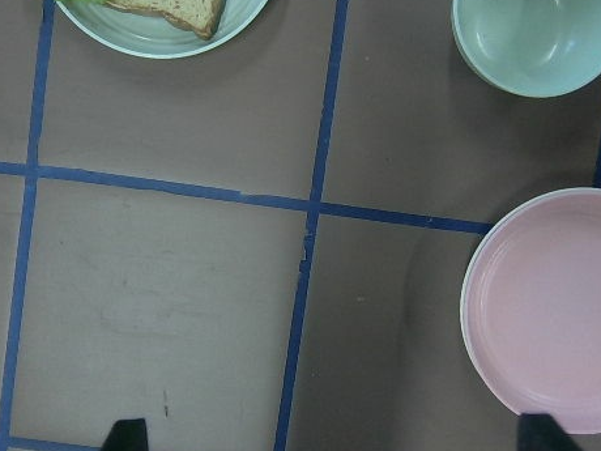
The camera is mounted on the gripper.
Say whether the spot at (212,281) is located less than 30 centimetres from the camera that shot this. True or false? false
If I drew a straight line from the spot at (64,334) to the spot at (35,394), how long would it be in cm? 6.0
Could you estimate how far the spot at (549,245) is from the camera in cm? 52.8
